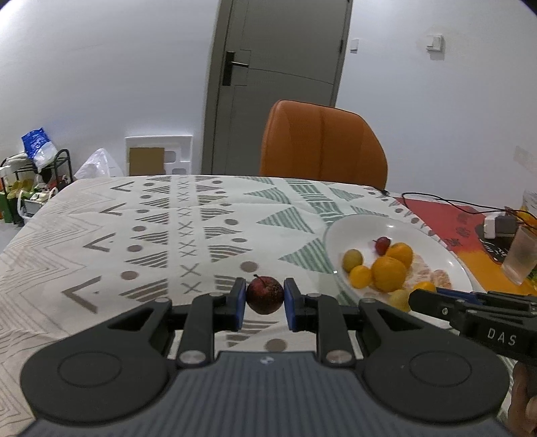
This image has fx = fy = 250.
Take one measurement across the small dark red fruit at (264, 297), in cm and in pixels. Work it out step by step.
True span ≈ 2.2 cm
Edges: (262, 314), (267, 276)
Span in pixels = √((267 − 262)² + (314 − 276)²) = 38 px
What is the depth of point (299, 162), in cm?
73.3
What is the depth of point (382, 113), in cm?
116.7
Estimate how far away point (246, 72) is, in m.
1.368
